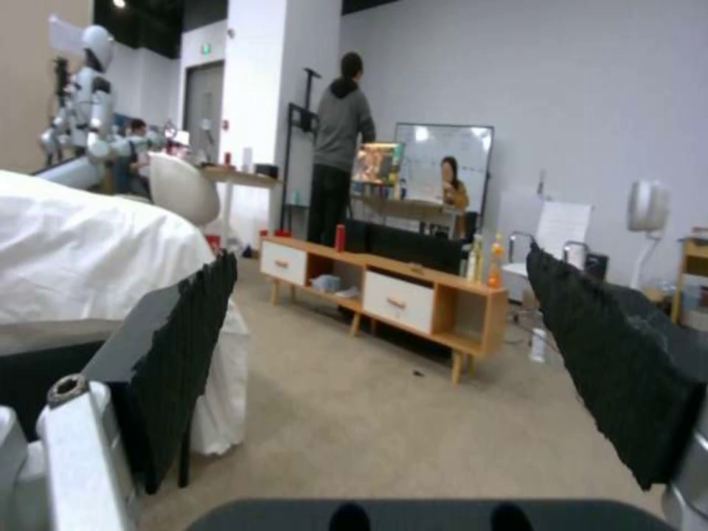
Query: Is point column 656, row 223 less than 4.6 feet from the camera?
Result: no
Query: What's the distance between point column 490, row 102 and point column 642, row 49?
Result: 4.8 feet
Query: I want to know how far point column 320, row 206 is from the camera.
Result: 10.1 feet
Query: what is distance of point column 530, row 475 to the camera
Result: 3.8 feet
Query: Now find how far point column 80, row 354 is from point column 530, row 475.
Result: 4.2 feet
